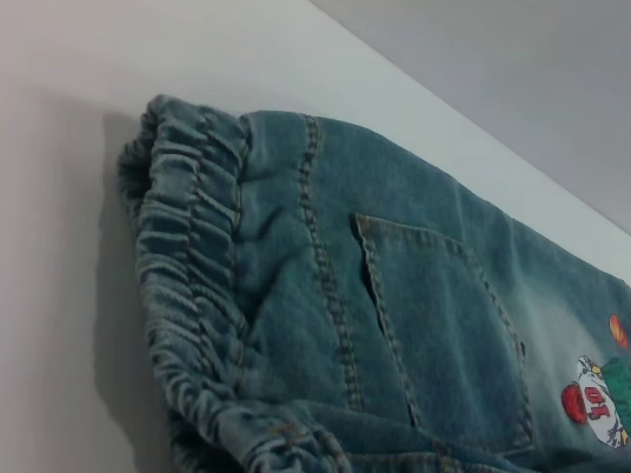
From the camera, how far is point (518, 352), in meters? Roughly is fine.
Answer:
0.42 m
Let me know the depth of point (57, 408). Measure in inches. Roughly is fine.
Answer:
8 in
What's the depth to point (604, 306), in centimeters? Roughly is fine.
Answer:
56 cm
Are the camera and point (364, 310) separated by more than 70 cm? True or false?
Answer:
false
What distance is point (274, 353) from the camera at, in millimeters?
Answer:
269 mm
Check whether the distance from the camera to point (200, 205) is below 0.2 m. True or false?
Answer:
false
